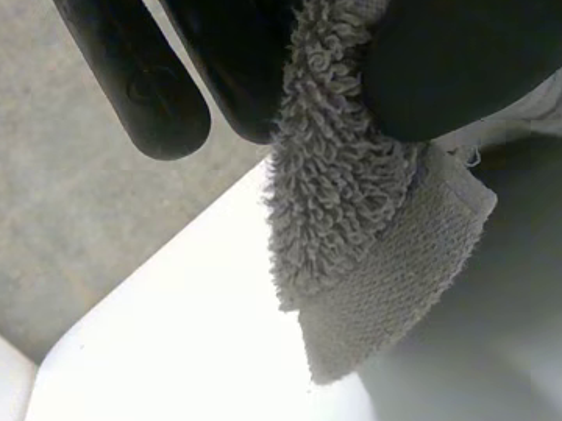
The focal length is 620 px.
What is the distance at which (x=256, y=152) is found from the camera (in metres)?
0.714

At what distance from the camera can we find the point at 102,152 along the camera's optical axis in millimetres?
673

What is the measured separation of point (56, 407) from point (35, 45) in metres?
0.350

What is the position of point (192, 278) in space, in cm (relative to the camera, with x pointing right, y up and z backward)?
(-8.4, -6.4, -61.3)

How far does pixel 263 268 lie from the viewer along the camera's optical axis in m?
0.541

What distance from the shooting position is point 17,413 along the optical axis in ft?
2.006

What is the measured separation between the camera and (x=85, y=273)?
27.82 inches

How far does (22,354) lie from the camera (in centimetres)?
69.6

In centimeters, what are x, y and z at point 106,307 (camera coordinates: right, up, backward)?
(-18.7, -10.4, -69.5)

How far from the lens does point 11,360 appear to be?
2.192 ft

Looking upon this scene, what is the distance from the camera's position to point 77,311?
71.5cm

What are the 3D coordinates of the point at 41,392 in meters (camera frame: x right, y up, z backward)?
(-0.233, -0.176, -0.637)

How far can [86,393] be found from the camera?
1.900 ft
